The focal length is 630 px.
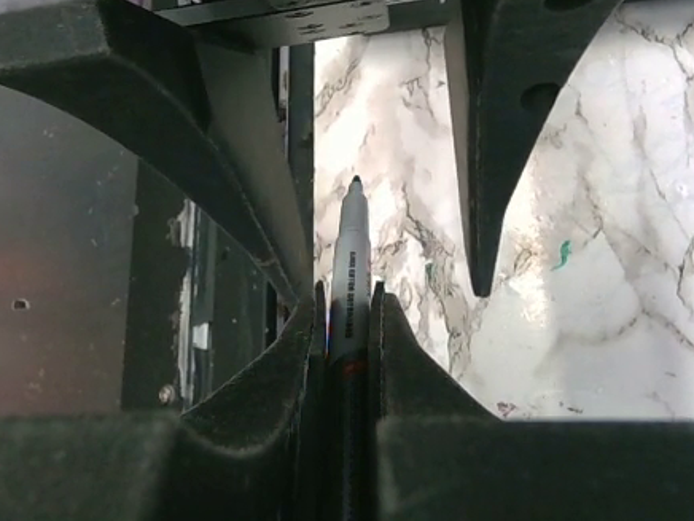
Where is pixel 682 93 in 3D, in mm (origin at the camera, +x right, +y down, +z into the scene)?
(149, -74, 265)

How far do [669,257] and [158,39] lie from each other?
9.01 inches

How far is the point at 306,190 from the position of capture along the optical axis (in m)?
0.380

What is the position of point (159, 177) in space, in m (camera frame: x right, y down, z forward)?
(-0.133, -0.060, 0.452)

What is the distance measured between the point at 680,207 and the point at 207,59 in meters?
0.214

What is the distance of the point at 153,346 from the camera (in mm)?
423

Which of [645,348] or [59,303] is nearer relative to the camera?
[645,348]

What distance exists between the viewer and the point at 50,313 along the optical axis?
19.52 inches

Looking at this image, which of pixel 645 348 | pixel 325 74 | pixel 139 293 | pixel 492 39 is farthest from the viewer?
pixel 139 293

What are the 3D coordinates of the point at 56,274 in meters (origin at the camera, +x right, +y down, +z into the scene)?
(-0.227, 0.011, 0.502)

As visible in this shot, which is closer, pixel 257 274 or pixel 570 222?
pixel 570 222

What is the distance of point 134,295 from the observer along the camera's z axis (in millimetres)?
443

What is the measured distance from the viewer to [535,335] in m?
0.284

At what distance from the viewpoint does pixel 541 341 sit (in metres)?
0.281

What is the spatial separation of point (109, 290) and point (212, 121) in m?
0.370

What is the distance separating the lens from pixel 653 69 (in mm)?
273

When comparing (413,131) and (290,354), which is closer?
(290,354)

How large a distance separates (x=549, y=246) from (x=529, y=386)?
0.213ft

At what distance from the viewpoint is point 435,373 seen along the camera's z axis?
0.325ft

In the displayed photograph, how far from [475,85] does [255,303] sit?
284 mm

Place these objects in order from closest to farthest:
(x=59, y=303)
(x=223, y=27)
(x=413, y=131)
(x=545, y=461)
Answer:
(x=545, y=461) → (x=223, y=27) → (x=413, y=131) → (x=59, y=303)

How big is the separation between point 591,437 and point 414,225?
295 millimetres

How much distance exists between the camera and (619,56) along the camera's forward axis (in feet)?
0.927
